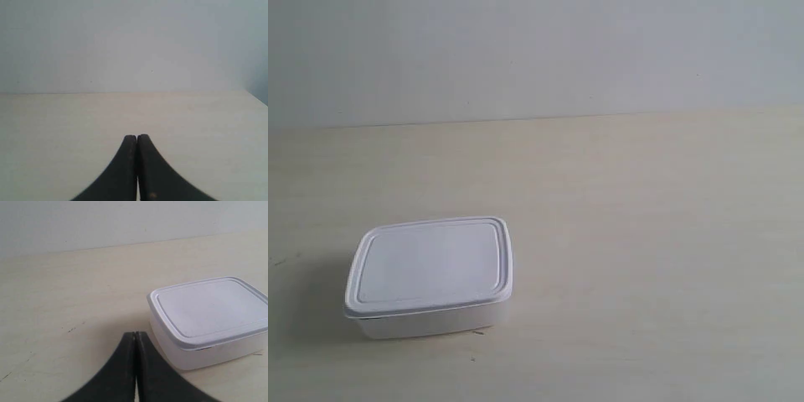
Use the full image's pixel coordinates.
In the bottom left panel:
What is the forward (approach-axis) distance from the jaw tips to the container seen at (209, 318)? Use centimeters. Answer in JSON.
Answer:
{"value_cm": 16.7}
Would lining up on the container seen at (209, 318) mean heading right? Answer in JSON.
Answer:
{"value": true}
